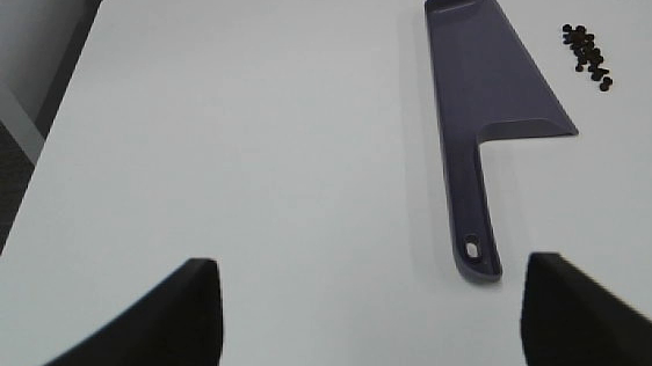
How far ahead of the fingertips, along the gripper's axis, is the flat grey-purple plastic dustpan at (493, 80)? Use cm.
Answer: 38.5 cm
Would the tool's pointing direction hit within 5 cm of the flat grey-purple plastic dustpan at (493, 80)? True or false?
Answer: False
